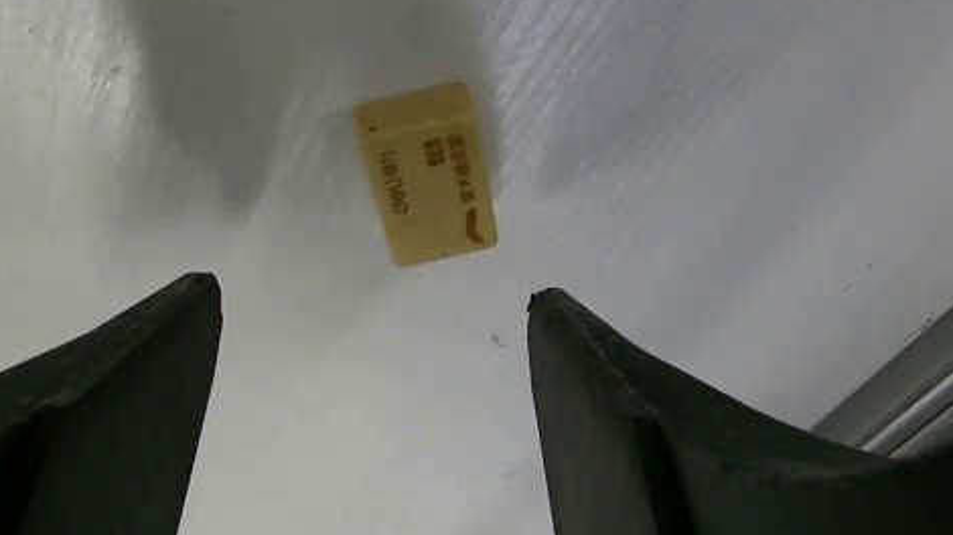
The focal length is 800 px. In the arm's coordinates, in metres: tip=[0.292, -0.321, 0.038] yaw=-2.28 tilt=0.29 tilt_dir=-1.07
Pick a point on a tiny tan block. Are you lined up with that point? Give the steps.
Tiny tan block: pixel (422, 138)
Where the gripper would land: (362, 221)
Offset right in the picture: about 0.011 m
Offset up in the picture: about 0.026 m
Picture right, in the arm's axes = (cos(yaw), sin(yaw)) = (cos(-2.28), sin(-2.28)) = (-0.651, -0.759)
Picture up, in the arm's axes = (-sin(yaw), cos(yaw)) = (0.759, -0.651)
Move = offset right * picture right + offset up * picture up = 0.011 * (-0.651, -0.759) + 0.026 * (0.759, -0.651) = (0.013, -0.025) m
New position = tip + move = (0.292, -0.321) + (0.013, -0.025) = (0.305, -0.346) m
Length of the move = sqrt(0.013^2 + (-0.025)^2) = 0.028 m
Lined up (within 0.02 m)? 0.028 >= 0.02, so no
